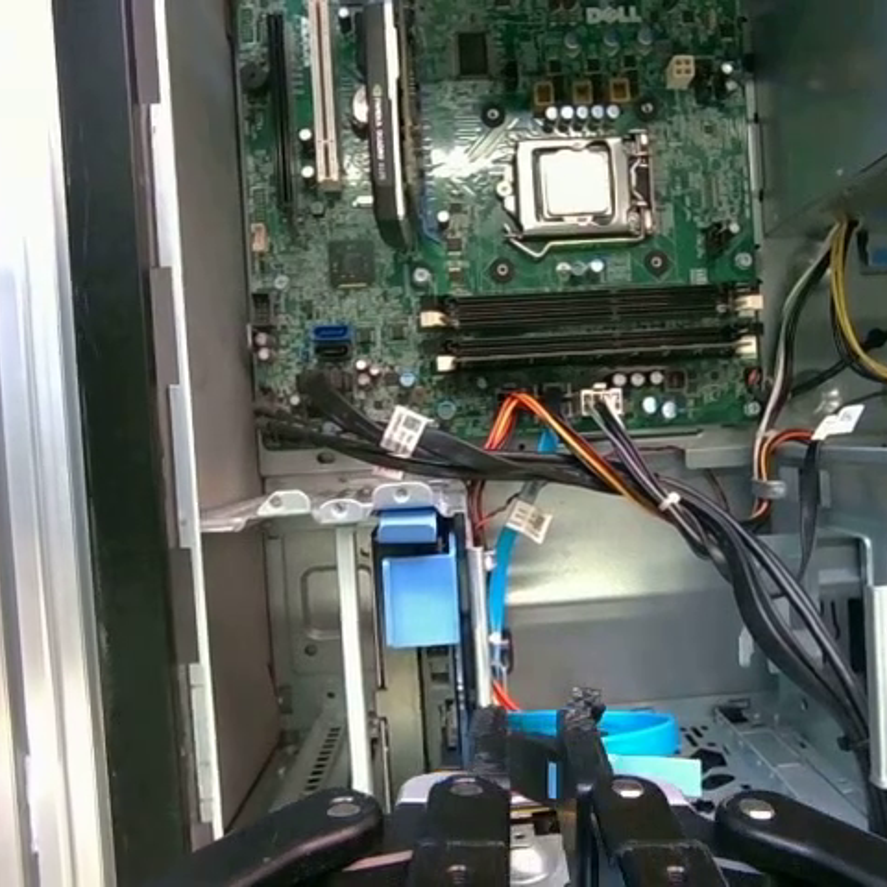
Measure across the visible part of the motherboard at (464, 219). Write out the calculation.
Real size ≈ 24.4 cm
Opposite edges: (248, 219), (753, 219)
Apparent size = 753 - 248 = 505 px
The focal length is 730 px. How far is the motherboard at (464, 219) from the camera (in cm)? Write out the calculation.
Distance = focal length * real size / apparent size = 730 * 24.4 / 505 = 35.3 cm
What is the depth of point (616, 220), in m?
0.350
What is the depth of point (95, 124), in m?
0.189
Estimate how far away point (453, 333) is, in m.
0.347
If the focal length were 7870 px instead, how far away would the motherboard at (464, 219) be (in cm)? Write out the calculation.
Distance = focal length * real size / apparent size = 7870 * 24.4 / 505 = 380.3 cm
